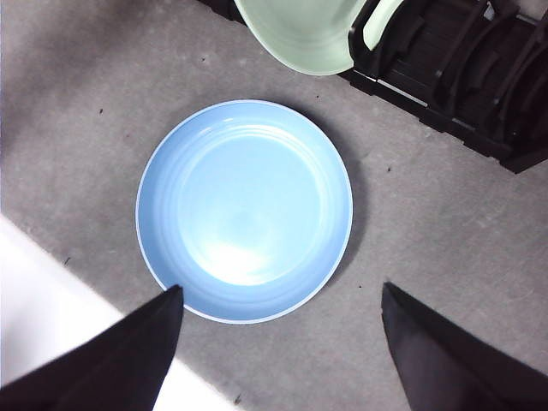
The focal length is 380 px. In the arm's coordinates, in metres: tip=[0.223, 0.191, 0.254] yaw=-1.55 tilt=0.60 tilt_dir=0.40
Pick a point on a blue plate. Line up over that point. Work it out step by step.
Blue plate: pixel (244, 209)
Where the gripper would land: (342, 283)
Gap right in the picture ≈ -0.090 m
Gap up in the picture ≈ 0.067 m
Picture right, in the arm's axes = (cos(yaw), sin(yaw)) = (cos(-1.55), sin(-1.55)) = (0.021, -1.000)
Picture up, in the arm's axes = (-sin(yaw), cos(yaw)) = (1.000, 0.021)
Move = gap right · picture right + gap up · picture up = -0.090 · (0.021, -1.000) + 0.067 · (1.000, 0.021) = (0.065, 0.091) m
Goal = tip + move = (0.223, 0.191) + (0.065, 0.091) = (0.288, 0.282) m
Distance to move = √(0.065² + 0.091²) = 0.112 m
Lined up already (within 0.02 m)? 0.112 ≥ 0.02, so no
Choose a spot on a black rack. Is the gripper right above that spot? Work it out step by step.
Black rack: pixel (459, 63)
Where the gripper would land: (342, 283)
Gap right in the picture ≈ 0.100 m
Gap up in the picture ≈ 0.179 m
Picture right, in the arm's axes = (cos(yaw), sin(yaw)) = (cos(-1.55), sin(-1.55)) = (0.021, -1.000)
Picture up, in the arm's axes = (-sin(yaw), cos(yaw)) = (1.000, 0.021)
Move = gap right · picture right + gap up · picture up = 0.100 · (0.021, -1.000) + 0.179 · (1.000, 0.021) = (0.181, -0.096) m
Goal = tip + move = (0.223, 0.191) + (0.181, -0.096) = (0.404, 0.095) m
Distance to move = √(0.181² + (-0.096)²) = 0.205 m
Lined up (within 0.02 m)? 0.205 ≥ 0.02, so no
